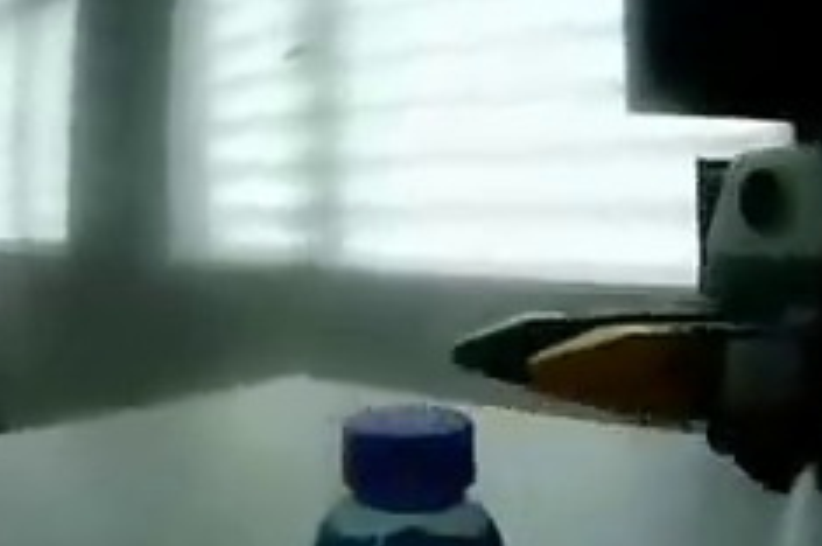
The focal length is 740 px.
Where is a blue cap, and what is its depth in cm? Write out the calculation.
Location: (407, 453)
Edges: (344, 458), (473, 458)
Apparent size = 473 − 344 = 129 px
Physical size ≈ 3.8 cm
Distance = focal length × physical size / apparent size = 740 × 3.8 / 129 = 21.8 cm
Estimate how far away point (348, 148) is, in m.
1.859
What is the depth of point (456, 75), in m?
1.674
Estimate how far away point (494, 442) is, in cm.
93.5
